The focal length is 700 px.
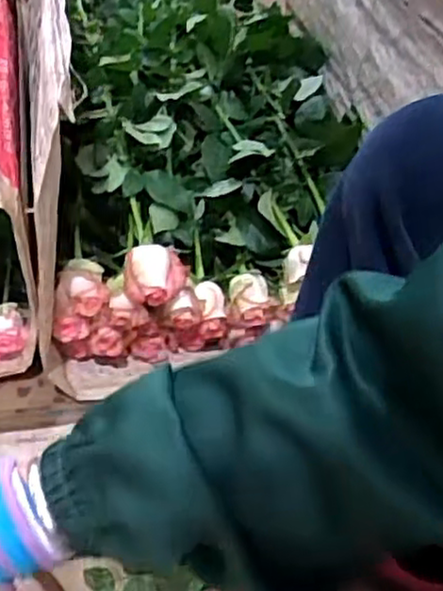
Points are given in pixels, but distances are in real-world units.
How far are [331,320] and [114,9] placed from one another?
94.7 centimetres

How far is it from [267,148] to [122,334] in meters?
0.306

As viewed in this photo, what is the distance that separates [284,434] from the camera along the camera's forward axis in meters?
0.356

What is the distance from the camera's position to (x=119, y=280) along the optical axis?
2.192 ft

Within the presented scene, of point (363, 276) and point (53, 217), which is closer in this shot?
point (363, 276)

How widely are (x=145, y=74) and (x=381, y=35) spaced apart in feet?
1.054

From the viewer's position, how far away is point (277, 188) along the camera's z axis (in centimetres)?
78.8

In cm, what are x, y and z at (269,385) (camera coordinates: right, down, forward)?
(2.4, 4.6, 36.5)

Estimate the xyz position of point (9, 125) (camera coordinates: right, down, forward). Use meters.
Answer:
(-0.192, -0.154, 0.621)

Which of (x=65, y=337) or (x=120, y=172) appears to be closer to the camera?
(x=65, y=337)

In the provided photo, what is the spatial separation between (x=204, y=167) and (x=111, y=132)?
0.384 feet

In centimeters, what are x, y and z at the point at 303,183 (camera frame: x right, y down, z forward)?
(9.4, -12.9, 80.9)

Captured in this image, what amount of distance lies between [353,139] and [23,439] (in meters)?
0.486

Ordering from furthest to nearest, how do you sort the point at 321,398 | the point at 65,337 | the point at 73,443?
1. the point at 65,337
2. the point at 73,443
3. the point at 321,398

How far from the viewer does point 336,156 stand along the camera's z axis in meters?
0.799

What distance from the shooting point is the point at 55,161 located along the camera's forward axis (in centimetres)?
50.3

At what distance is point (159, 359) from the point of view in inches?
28.81

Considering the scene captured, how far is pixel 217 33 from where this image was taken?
0.998 m

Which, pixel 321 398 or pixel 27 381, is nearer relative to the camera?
pixel 321 398

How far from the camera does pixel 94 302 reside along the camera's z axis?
2.150 ft

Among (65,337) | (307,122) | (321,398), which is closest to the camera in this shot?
(321,398)

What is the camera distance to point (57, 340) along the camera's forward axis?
68.2 centimetres

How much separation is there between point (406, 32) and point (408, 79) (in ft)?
0.152
